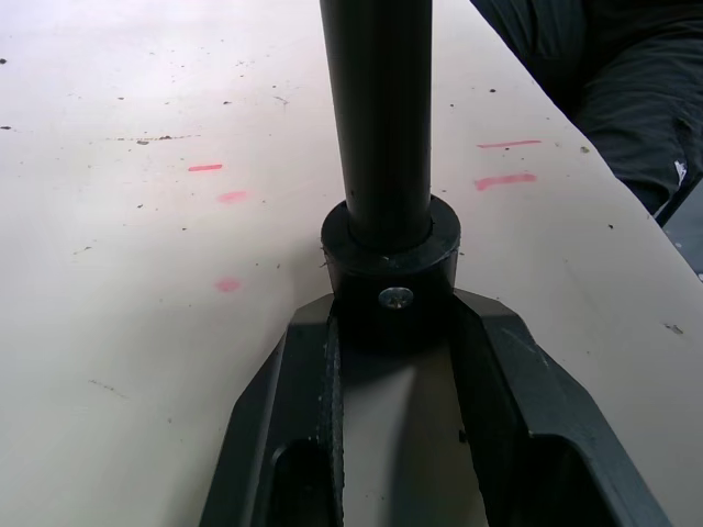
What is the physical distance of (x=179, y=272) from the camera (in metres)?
0.11

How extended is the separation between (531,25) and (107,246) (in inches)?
25.87

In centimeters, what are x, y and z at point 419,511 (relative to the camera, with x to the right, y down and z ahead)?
(1.2, 4.4, 7.6)

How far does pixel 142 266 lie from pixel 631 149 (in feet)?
1.63

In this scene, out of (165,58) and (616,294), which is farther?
(165,58)

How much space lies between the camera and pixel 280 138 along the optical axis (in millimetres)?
159

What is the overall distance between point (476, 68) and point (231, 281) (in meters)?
0.15

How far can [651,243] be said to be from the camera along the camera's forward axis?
12.1cm

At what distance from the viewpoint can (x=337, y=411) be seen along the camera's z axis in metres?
0.07

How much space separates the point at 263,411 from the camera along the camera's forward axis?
0.209ft

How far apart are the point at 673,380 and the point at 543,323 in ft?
0.09

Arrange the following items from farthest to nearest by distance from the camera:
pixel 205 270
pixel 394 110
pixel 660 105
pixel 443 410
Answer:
pixel 660 105
pixel 205 270
pixel 443 410
pixel 394 110

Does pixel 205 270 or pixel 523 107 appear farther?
pixel 523 107

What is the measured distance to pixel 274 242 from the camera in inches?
4.76

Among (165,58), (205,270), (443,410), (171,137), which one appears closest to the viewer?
(443,410)

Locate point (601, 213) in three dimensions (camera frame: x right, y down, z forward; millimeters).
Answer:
(75, -15, 130)

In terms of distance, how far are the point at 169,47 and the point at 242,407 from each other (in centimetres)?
21.2

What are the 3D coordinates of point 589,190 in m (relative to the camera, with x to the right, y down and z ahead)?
(0.076, -0.023, 0.138)

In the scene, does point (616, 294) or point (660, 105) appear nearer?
point (616, 294)

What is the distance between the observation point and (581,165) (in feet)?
0.48

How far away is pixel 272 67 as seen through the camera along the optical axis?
0.20 m

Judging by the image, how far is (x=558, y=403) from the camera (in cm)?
6.1
